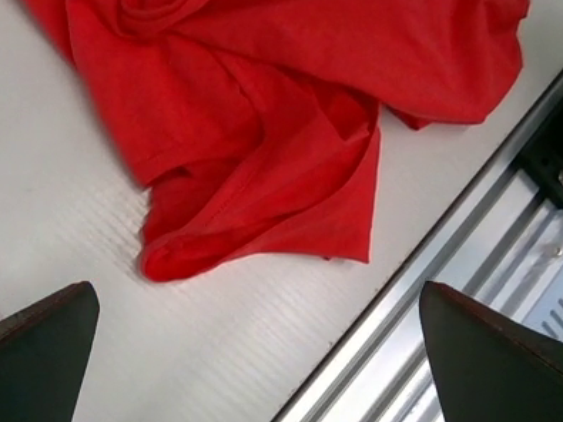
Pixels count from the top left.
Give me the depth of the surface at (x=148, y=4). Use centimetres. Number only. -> 29.3
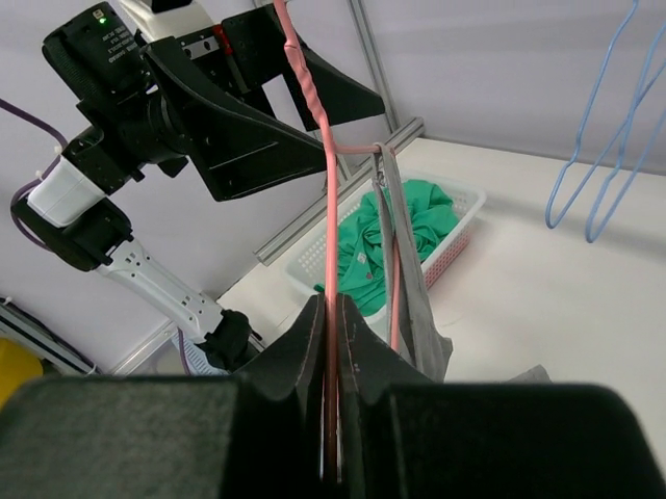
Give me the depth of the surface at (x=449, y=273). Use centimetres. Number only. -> 76.0
